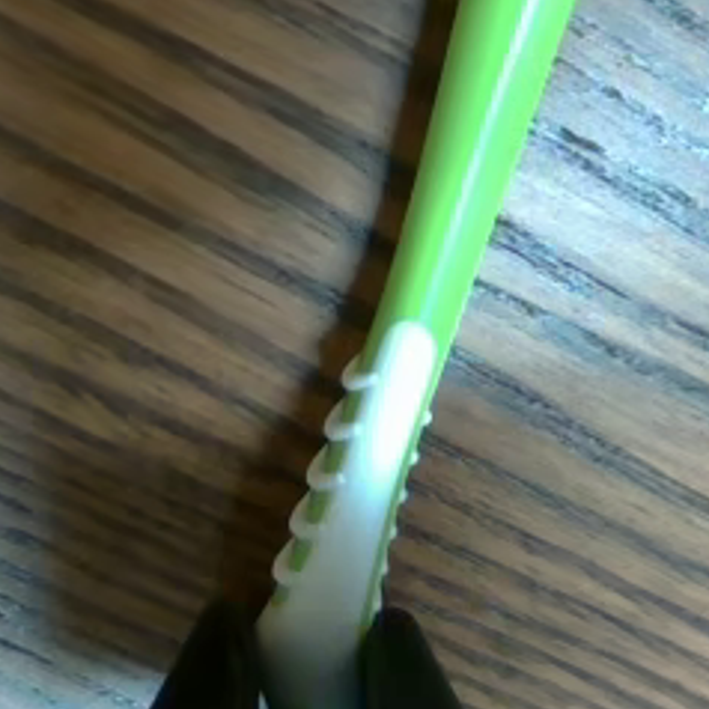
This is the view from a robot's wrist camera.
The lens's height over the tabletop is 9.1 cm.
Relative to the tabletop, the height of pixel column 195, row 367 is 0.0 cm.
